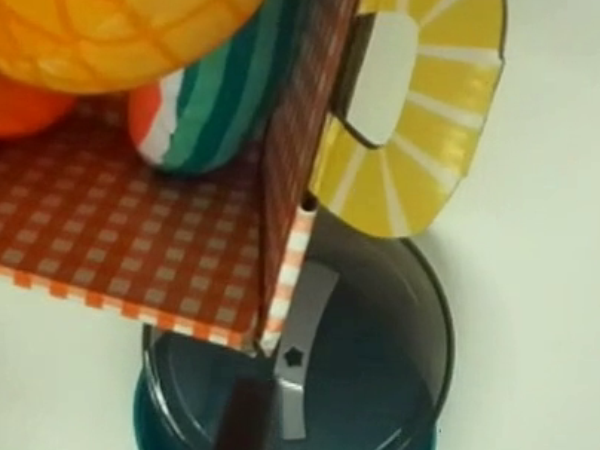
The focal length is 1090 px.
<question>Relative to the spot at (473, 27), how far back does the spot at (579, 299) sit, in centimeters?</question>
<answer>roughly 14.0cm</answer>
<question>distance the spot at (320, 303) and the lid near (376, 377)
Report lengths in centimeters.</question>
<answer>roughly 3.7cm</answer>
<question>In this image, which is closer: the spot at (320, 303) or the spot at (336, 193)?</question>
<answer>the spot at (336, 193)</answer>
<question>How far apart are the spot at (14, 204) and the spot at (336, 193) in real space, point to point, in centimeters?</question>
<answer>roughly 11.0cm</answer>
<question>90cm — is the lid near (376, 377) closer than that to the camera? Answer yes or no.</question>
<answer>yes</answer>
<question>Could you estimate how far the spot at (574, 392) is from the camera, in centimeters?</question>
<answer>roughly 41.0cm</answer>
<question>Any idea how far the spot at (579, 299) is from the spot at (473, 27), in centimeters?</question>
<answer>roughly 17.0cm</answer>
